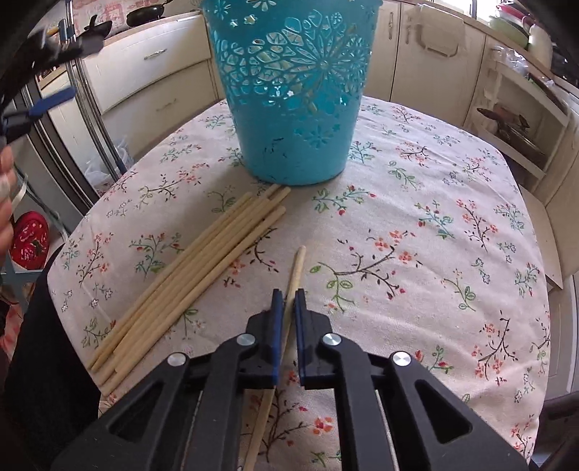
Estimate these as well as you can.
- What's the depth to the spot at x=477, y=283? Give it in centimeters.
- Estimated at 12.6 cm.
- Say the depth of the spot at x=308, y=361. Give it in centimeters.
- Maybe 7.0 cm.
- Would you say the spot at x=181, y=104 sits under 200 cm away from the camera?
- yes
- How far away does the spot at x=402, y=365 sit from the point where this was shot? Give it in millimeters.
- Somewhere near 60 mm.
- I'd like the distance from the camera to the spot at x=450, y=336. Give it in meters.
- 0.107 m from the camera.
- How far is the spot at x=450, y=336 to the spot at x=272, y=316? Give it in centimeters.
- ~11.6 cm
